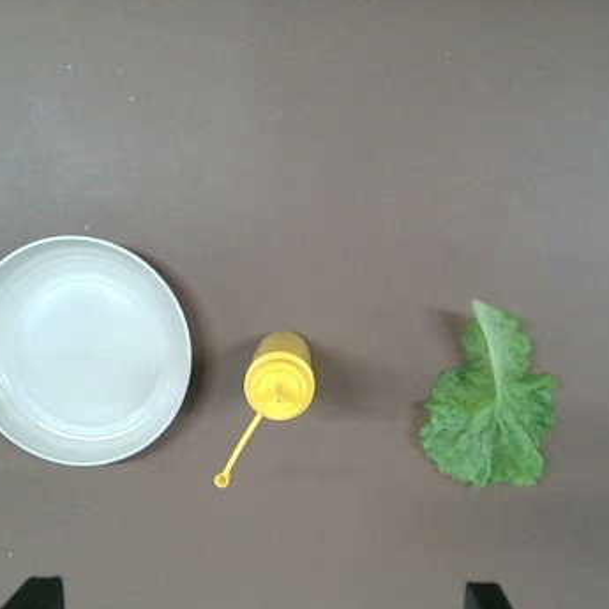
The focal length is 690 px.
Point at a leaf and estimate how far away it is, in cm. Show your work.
Position in the image: (484, 429)
Edges: (464, 483), (528, 338)
Size in pixels = √((528 − 464)² + (483 − 338)²) = 158 px
Actual size ≈ 13.9 cm
Depth = focal length × actual size ÷ size in pixels = 690 × 13.9 ÷ 158 = 60.7 cm
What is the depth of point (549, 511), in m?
0.61
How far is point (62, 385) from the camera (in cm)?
60.6
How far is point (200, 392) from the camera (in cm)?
60.9
